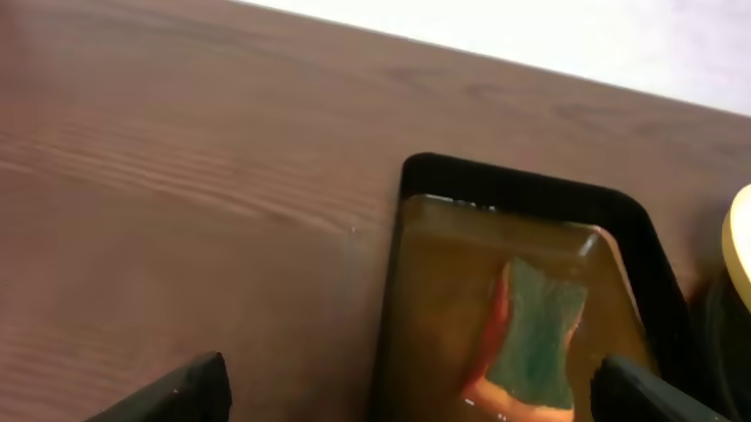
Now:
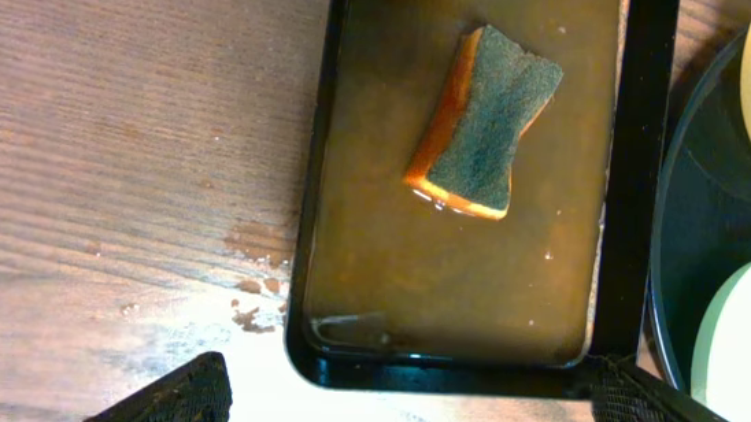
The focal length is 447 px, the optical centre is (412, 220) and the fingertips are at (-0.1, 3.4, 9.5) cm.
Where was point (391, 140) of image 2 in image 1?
[443, 363]
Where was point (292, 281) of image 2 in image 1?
out of view
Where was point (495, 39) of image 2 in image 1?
[523, 267]
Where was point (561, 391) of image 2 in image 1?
out of view
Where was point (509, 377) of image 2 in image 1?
out of view
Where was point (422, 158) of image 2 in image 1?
[478, 365]
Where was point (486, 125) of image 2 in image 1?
[532, 331]
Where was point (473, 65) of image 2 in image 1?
[509, 286]
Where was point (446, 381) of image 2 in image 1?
out of view
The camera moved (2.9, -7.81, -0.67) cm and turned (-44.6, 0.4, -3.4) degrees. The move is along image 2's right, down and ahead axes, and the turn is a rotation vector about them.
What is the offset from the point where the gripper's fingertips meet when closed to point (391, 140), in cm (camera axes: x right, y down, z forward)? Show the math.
Match in image 1: (443, 363)
Lens distortion: small
Without the rotation = (443, 363) rotated by (44.6, -0.4, 3.4) degrees = (444, -4)
Disparity in y = -4 - 140 = -144 px
Pixels from centre = -4 - 220 = -224 px
Depth = (focal length * move down - pixels from centre * move ahead) / disparity = (447 * (-7.81) - (-224) * (-0.67)) / (-144) = (-3491.07 - 150.08) / (-144) = -3641.15 / (-144) = 25.3 cm
Right of the camera = (x - centre x) * depth / focal length = (391 - 412) * 25.3 / 447 = -1.2 cm
Down from the camera = (y - centre y) * depth / focal length = (140 - 220) * 25.3 / 447 = -4.5 cm
From the fingertips = (right, down, depth) - fingertips = (-1.2, -4.5, 25.3) - (-0.1, 3.4, 9.5) = (-1.1, -7.9, 15.8) cm
Between the fingers? no
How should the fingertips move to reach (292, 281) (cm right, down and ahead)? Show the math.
Match in image 1: out of view, so can't triangulate
Depth by eye: about 22.4 cm
Right of the camera = (x - centre x) * depth / focal length = (292 - 412) * 22.4 / 447 = -6.0 cm
Down from the camera = (y - centre y) * depth / focal length = (281 - 220) * 22.4 / 447 = 3.1 cm
From the fingertips = (right, down, depth) - fingertips = (-6.0, 3.1, 22.4) - (-0.1, 3.4, 9.5) = (-5.9, -0.3, 12.9) cm
Between the fingers? no
